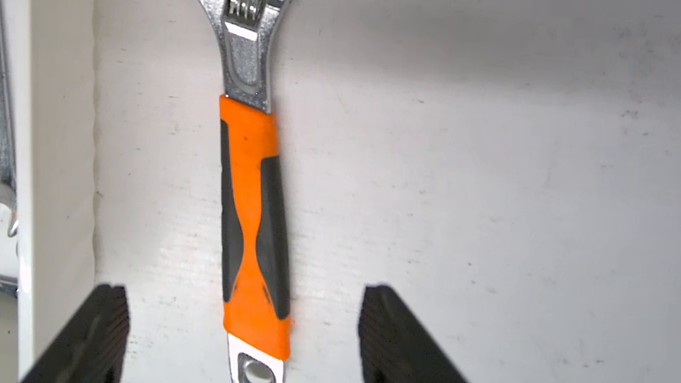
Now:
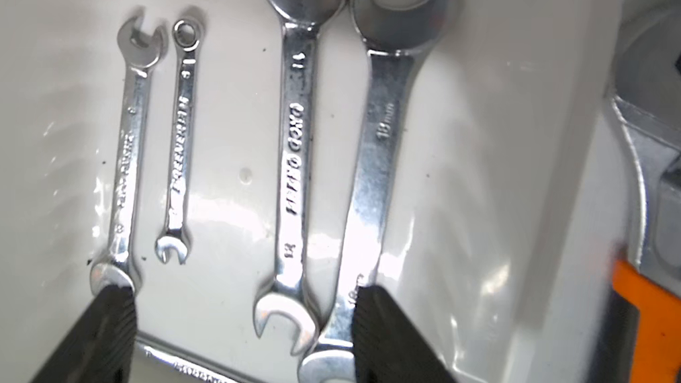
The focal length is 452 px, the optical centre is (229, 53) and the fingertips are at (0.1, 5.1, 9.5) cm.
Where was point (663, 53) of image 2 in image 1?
out of view
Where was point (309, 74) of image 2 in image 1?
out of view
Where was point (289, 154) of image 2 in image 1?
out of view
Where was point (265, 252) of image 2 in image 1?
out of view
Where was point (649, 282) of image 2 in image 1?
[232, 101]
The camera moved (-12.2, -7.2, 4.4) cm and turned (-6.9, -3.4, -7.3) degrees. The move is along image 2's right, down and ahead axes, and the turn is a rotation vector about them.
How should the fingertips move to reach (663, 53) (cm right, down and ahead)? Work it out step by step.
Same point in image 1: out of view, so can't triangulate
Depth ≈ 13.4 cm
Right of the camera = (x - centre x) · depth / focal length = (663 - 229) · 13.4 / 452 = 12.9 cm
Down from the camera = (y - centre y) · depth / focal length = (53 - 53) · 13.4 / 452 = 0.0 cm
From the fingertips = (right, down, depth) - fingertips = (12.9, 0.0, 13.4) - (0.1, 5.1, 9.5) = (12.8, -5.1, 3.9) cm
Between the fingers? no
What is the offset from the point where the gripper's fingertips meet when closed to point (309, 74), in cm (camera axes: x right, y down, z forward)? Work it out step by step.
Same point in image 1: out of view, so can't triangulate
Depth ≈ 16.9 cm
Right of the camera = (x - centre x) · depth / focal length = (309 - 229) · 16.9 / 452 = 3.0 cm
Down from the camera = (y - centre y) · depth / focal length = (74 - 53) · 16.9 / 452 = 0.8 cm
From the fingertips = (right, down, depth) - fingertips = (3.0, 0.8, 16.9) - (0.1, 5.1, 9.5) = (2.9, -4.3, 7.4) cm
Between the fingers? no
